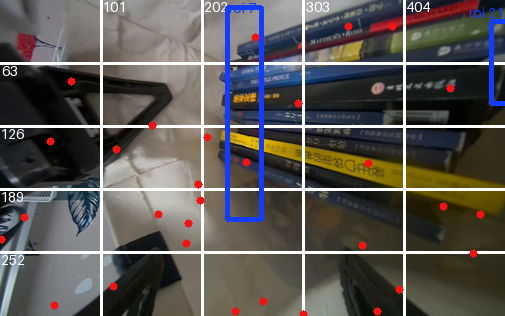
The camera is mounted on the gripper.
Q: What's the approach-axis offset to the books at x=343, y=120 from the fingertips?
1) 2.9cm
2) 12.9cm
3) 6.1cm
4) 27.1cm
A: 3
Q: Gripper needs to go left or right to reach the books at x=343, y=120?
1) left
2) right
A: 2
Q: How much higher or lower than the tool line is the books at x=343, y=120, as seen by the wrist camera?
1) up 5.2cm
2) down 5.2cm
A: 1
